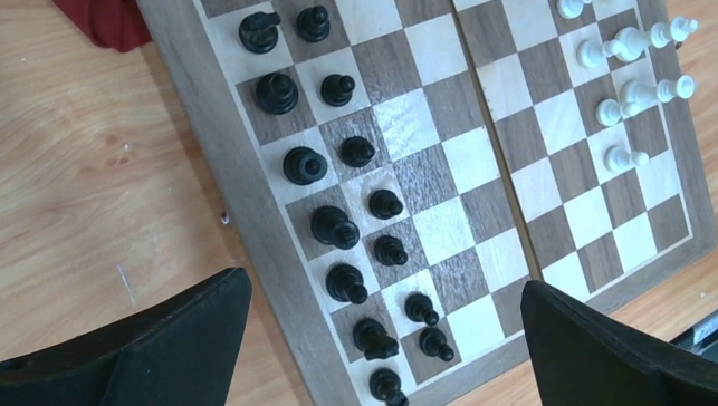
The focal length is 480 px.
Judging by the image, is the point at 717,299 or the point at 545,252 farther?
the point at 717,299

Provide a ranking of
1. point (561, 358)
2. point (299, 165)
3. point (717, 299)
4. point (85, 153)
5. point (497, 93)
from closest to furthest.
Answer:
point (561, 358), point (299, 165), point (85, 153), point (497, 93), point (717, 299)

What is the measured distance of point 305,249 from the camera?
0.803 ft

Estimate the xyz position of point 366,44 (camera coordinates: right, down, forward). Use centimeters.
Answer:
(0.4, -7.9, 24.5)

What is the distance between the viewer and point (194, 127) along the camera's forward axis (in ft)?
0.749

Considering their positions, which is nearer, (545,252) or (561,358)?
(561,358)

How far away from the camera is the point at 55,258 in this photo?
0.240 m

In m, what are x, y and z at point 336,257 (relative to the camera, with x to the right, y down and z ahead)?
(-0.011, 0.028, 0.249)

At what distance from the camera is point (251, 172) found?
236 millimetres

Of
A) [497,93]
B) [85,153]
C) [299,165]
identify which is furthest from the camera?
[497,93]

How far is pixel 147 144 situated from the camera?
24.8 cm

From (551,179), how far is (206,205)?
194mm

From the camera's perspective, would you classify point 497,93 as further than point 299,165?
Yes

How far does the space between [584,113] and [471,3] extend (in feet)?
0.308

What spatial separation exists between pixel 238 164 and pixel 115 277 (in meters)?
0.087

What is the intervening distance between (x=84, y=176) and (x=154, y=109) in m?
0.047

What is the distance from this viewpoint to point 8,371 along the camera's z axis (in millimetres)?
71

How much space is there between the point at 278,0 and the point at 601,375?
0.210 metres

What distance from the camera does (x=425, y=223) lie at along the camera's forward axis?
0.854 feet

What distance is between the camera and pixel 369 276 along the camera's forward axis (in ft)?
0.836

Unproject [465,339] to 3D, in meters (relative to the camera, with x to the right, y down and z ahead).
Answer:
(0.061, 0.079, 0.272)

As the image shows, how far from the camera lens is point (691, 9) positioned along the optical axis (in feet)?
1.081

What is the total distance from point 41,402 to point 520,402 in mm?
314
